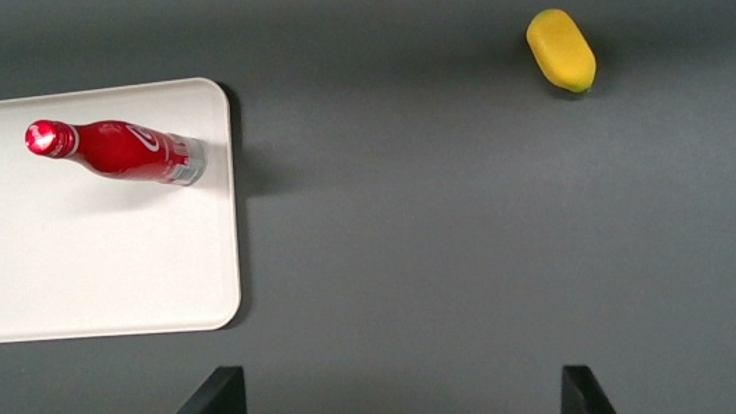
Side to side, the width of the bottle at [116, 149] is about 5.1 cm.
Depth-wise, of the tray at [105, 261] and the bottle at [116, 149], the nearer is the bottle.
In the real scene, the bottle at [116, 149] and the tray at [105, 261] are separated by 19.4 cm, point to point.
